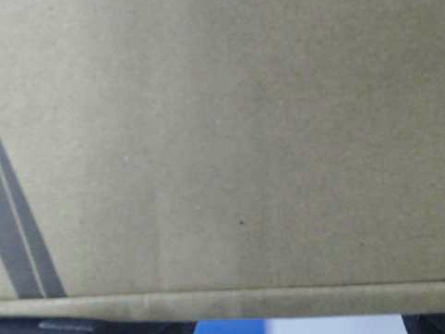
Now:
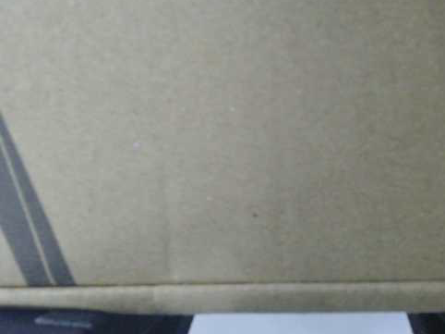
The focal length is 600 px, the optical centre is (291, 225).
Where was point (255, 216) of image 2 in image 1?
moved
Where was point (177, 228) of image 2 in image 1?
moved
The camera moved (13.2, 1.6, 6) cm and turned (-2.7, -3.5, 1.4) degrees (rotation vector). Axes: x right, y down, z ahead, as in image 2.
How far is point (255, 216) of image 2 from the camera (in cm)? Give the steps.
Same point in image 1: it moved, so can't triangulate
Estimated depth ≈ 9.3 cm
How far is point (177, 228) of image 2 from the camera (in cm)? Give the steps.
Same point in image 1: it moved, so can't triangulate
Estimated depth ≈ 9.5 cm
